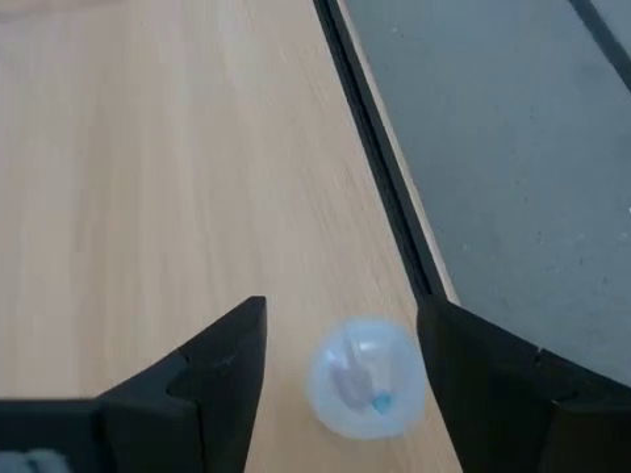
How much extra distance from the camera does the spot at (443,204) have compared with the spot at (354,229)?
~83.8 cm

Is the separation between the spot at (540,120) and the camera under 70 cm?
no

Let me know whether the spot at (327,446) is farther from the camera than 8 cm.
yes

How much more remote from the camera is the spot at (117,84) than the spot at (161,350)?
~5.1 cm

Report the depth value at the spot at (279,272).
~18.5 cm

